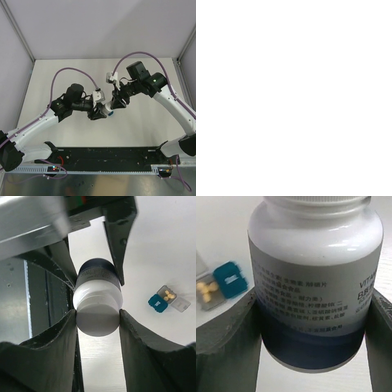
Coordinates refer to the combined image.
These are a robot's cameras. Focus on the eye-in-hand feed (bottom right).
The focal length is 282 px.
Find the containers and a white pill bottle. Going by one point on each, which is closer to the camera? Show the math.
Containers: pixel (215, 280), depth ≈ 33.4 cm
White pill bottle: pixel (315, 250), depth ≈ 8.8 cm
Compare the depths: 8.8 < 33.4
Closer to the camera: white pill bottle
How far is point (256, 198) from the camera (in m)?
0.38
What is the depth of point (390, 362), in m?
0.09
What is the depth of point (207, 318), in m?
0.33
